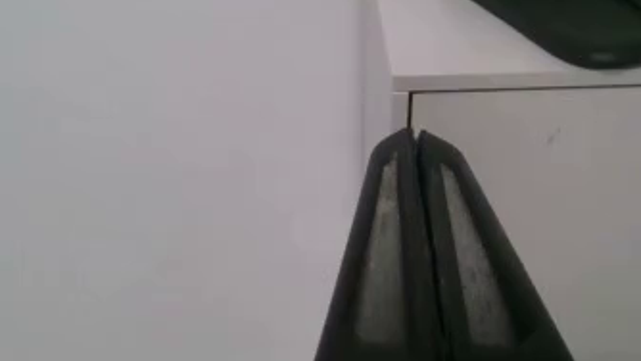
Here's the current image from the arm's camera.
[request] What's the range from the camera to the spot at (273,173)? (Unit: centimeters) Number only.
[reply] 61.5
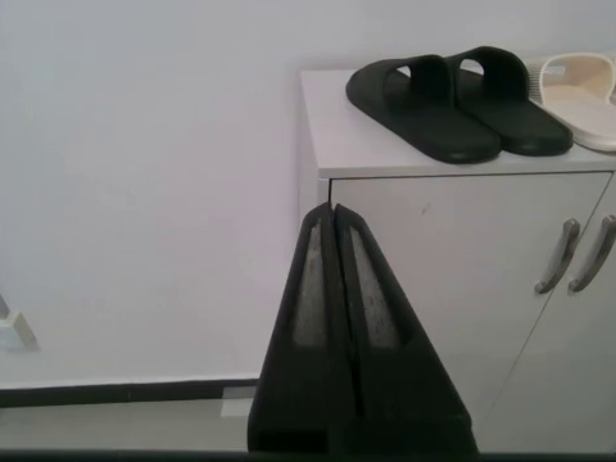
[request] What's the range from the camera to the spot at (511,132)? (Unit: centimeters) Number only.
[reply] 31.4
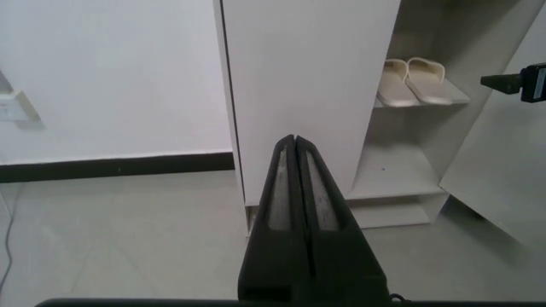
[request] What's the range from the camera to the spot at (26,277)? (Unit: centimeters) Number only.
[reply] 56.4
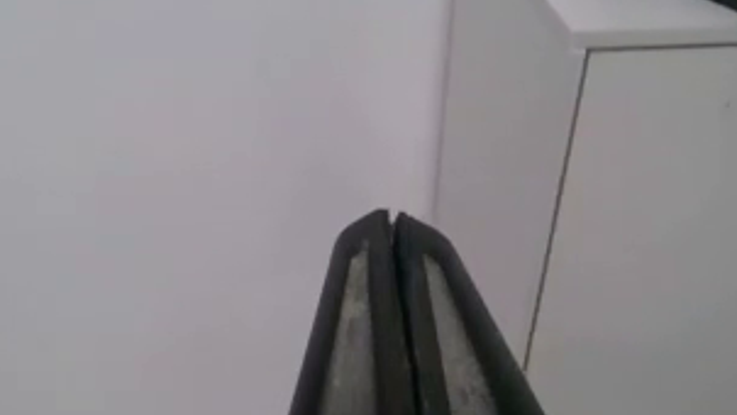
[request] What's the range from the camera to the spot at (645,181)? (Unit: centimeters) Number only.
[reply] 39.5
